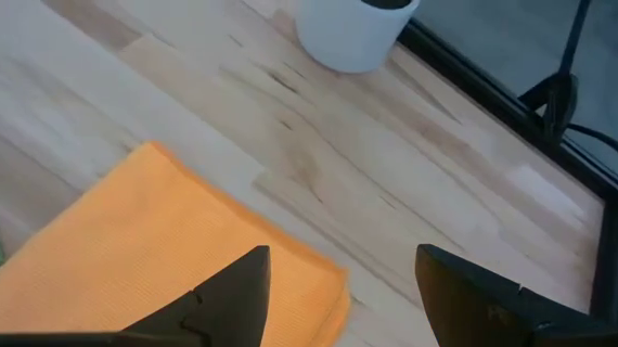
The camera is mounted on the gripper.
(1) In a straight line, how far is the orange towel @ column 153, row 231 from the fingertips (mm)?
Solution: 170 mm
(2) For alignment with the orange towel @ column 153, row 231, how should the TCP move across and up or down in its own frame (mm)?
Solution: 116 mm left, then 48 mm down
